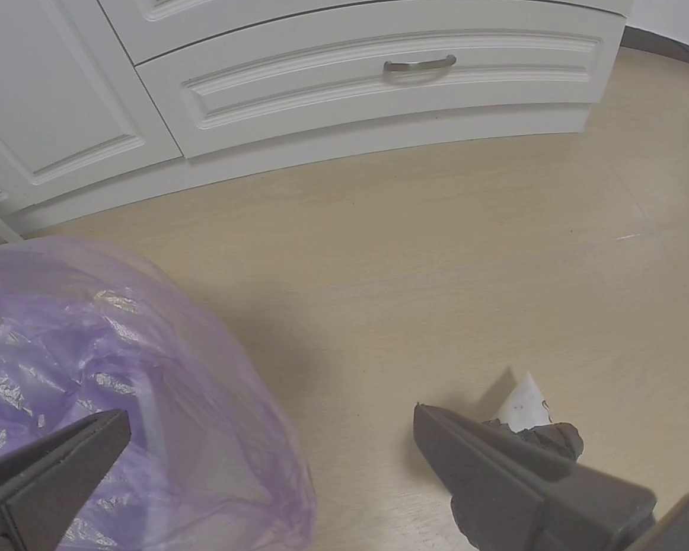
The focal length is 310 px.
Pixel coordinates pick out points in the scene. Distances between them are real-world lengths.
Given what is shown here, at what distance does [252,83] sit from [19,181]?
53.4 centimetres

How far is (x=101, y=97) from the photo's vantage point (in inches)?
12.60

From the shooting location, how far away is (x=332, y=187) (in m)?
0.511

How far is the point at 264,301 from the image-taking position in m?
0.412

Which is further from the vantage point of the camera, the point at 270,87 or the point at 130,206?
the point at 130,206

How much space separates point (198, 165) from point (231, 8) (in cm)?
28.1

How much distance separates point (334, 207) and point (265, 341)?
23.8 centimetres

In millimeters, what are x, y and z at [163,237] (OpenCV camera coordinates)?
(-318, -67, 479)

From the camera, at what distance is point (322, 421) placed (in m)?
0.333

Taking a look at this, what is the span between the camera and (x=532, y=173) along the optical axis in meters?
0.509

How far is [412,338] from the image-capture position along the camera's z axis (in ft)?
1.245

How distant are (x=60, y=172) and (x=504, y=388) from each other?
31.30 inches

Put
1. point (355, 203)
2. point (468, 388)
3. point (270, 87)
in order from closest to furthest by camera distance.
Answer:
point (468, 388)
point (270, 87)
point (355, 203)

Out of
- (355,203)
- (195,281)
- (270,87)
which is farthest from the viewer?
(355,203)

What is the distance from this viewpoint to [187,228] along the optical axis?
0.486 metres

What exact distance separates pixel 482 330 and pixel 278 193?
377 millimetres

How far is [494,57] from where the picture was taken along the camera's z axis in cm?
39.8

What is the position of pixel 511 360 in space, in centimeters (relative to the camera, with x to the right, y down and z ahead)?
(20.5, 10.1, 35.9)

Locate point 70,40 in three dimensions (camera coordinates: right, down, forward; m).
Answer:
(-0.346, -0.323, 0.233)

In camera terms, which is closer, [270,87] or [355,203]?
[270,87]

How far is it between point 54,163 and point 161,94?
28.3 centimetres

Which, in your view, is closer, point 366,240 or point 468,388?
point 468,388

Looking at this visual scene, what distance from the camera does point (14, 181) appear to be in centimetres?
37.4
